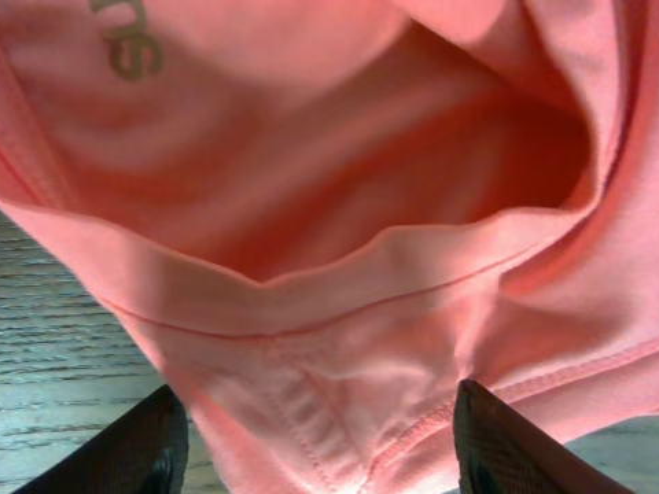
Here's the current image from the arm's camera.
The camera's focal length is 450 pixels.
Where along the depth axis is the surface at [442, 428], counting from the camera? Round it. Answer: approximately 10 centimeters
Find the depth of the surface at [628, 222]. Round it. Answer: approximately 8 centimeters
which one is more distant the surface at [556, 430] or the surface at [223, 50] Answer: the surface at [556, 430]
